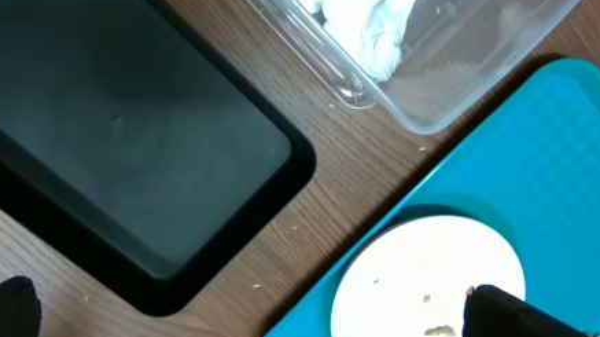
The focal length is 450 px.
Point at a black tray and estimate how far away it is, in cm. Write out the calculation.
Pixel: (47, 80)
Opposite edges: (0, 206), (182, 19)
Size in the image = √((182 − 0)² + (206 − 19)²) = 261 px
True size ≈ 20.4 cm
Depth = focal length × true size / size in the image = 450 × 20.4 / 261 = 35.2 cm
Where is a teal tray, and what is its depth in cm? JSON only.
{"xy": [559, 175], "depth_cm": 41.5}
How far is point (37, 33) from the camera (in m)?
0.32
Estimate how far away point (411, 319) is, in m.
0.42
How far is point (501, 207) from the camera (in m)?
0.41
